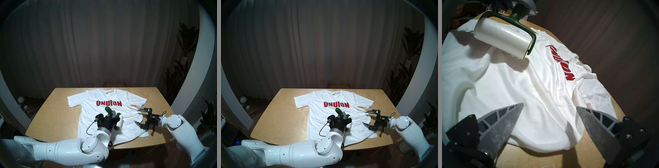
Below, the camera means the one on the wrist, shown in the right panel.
Between the lint roller @ 503,38 and point 624,57, the one more in the foreground is the lint roller @ 503,38.
Point 506,7 appears at a camera distance of 142 mm.
In the comparison between point 513,133 and point 480,78, the closer to the camera is point 513,133.
The distance between the lens and point 526,80 is 159 mm.
